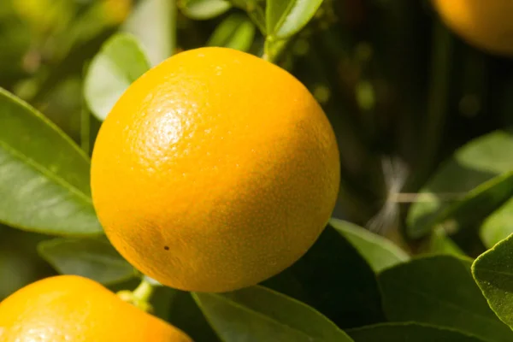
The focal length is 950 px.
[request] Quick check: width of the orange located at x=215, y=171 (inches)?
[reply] 1.9 inches
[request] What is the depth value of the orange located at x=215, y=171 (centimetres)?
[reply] 18.5 centimetres
